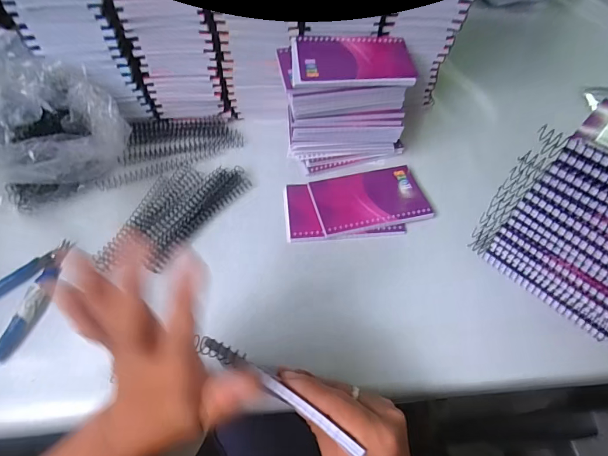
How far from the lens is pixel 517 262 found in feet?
1.20

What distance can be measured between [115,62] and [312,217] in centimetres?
28.9

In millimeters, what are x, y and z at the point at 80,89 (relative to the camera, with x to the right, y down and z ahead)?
(-255, -158, 416)

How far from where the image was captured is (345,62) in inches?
16.08

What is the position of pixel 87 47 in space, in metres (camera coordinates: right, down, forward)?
(-0.237, -0.198, 0.399)

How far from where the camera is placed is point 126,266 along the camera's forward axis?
0.39 m

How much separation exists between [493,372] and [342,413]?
0.620 feet

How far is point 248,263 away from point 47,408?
0.22m

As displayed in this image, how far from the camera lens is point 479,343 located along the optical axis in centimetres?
36.1

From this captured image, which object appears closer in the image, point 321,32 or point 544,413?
point 321,32

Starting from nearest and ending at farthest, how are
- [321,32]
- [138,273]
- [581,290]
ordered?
[581,290]
[138,273]
[321,32]

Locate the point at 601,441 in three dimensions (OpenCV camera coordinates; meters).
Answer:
(0.535, 0.385, 0.656)

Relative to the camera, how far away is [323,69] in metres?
0.40

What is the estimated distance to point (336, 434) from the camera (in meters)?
0.24

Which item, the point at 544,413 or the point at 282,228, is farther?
the point at 544,413

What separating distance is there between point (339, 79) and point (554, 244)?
266 mm

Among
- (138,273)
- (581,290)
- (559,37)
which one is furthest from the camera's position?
(559,37)

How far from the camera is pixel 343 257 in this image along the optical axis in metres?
0.39

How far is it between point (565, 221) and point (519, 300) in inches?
4.09

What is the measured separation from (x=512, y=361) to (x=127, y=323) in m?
0.36

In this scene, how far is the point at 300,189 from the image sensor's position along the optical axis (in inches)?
17.39

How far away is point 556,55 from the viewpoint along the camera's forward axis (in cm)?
79.1
